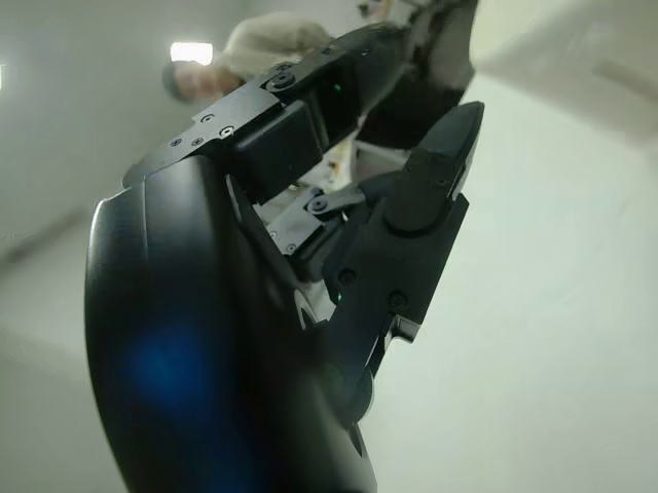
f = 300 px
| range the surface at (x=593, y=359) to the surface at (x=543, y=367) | 43 mm |
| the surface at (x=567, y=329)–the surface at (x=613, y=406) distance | 62 mm |
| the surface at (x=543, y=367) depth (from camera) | 255 mm |
